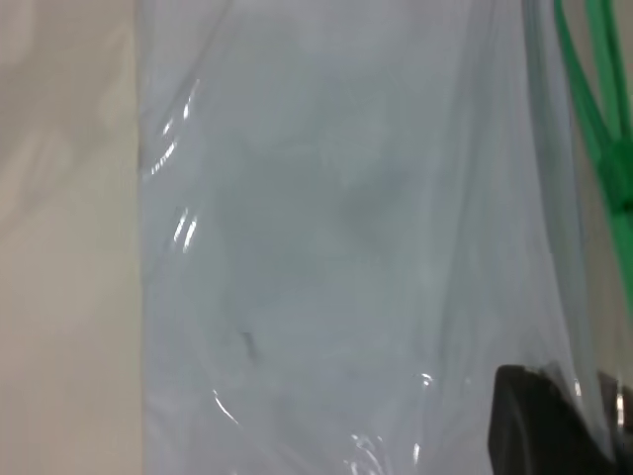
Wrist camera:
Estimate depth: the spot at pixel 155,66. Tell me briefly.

The distance from the camera to the spot at pixel 155,66 is 31.0 cm.

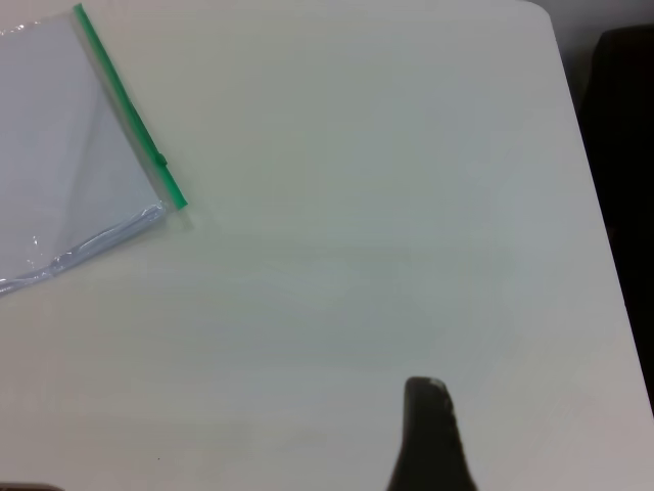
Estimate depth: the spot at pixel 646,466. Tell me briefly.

The distance from the camera to the spot at pixel 646,466 is 46.1 cm.

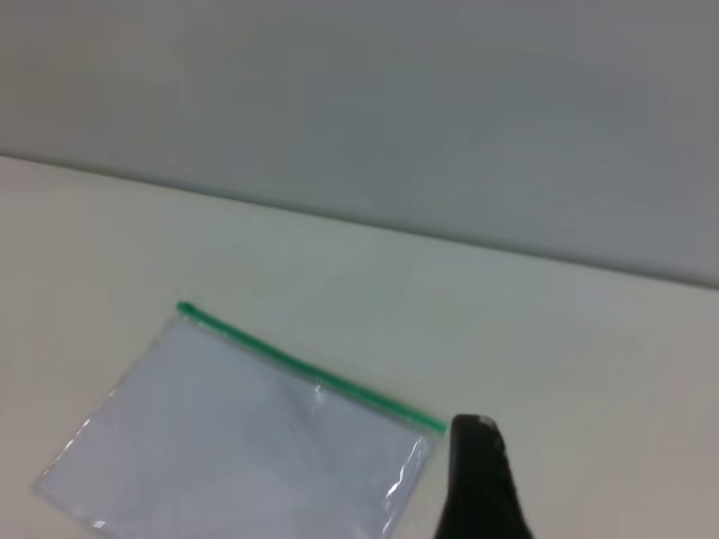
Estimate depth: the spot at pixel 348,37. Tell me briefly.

The distance from the camera to the spot at pixel 348,37 is 59.1 cm.

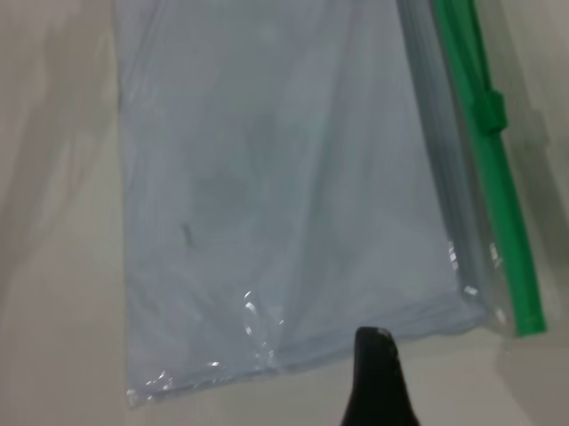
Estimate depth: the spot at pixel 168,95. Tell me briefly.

The distance from the camera to the spot at pixel 168,95 is 31.4 cm.

